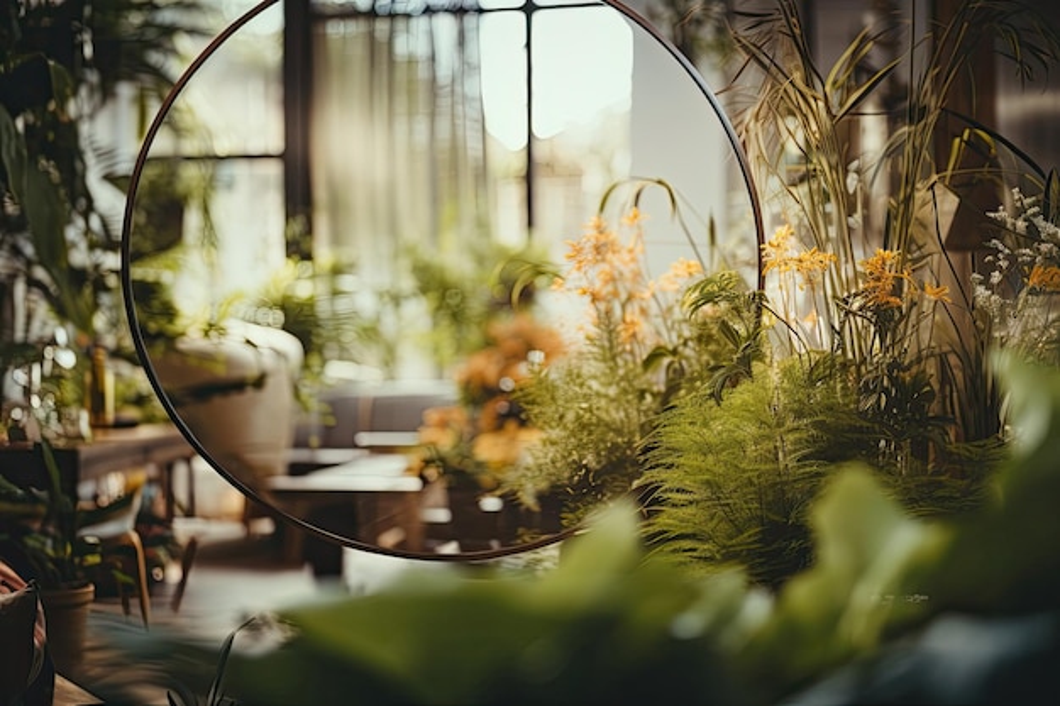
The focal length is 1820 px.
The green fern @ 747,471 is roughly 42 cm across.
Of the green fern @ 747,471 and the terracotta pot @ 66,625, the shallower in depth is the green fern.
